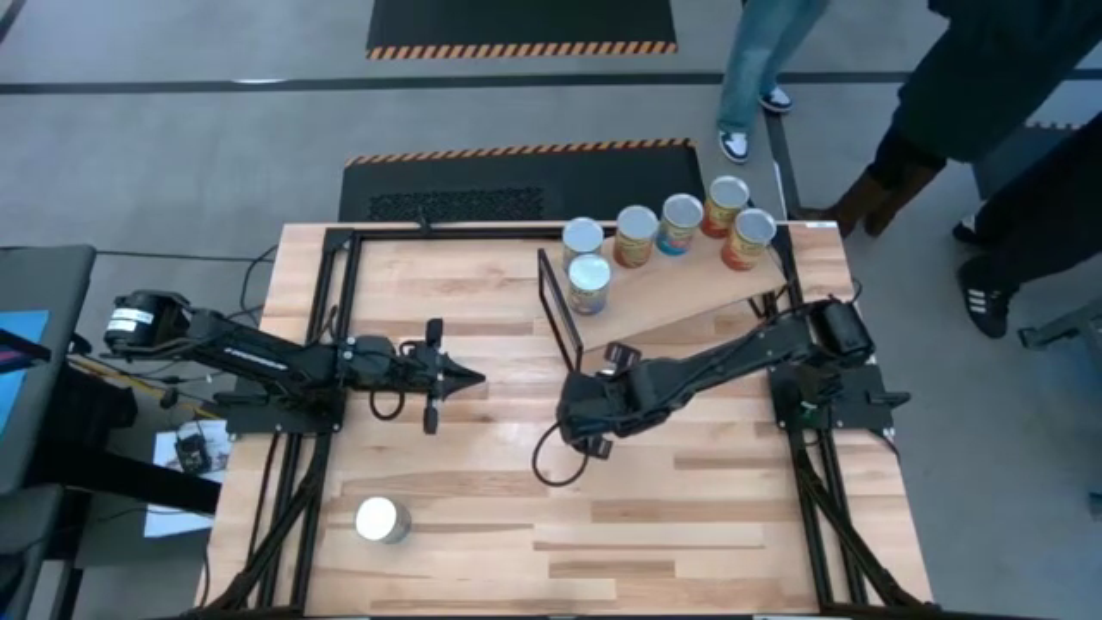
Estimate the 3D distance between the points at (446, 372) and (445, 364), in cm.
1.8
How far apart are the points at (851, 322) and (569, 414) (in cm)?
36.9
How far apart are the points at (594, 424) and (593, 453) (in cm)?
13.0
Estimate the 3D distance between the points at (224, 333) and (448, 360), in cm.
31.9
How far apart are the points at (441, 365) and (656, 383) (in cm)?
37.6
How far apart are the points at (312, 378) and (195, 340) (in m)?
0.165
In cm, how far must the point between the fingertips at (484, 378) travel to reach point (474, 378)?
2.0
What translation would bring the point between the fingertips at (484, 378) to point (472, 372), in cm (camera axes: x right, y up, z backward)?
-1.9, 1.0, 1.1
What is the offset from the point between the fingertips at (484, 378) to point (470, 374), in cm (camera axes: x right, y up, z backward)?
-2.1, 0.7, 1.3
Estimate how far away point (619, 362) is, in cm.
86.0
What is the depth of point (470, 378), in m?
0.909
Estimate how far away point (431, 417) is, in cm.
84.6
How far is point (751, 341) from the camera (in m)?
0.664
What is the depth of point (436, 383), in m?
0.880
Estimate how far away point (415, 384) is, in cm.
85.5
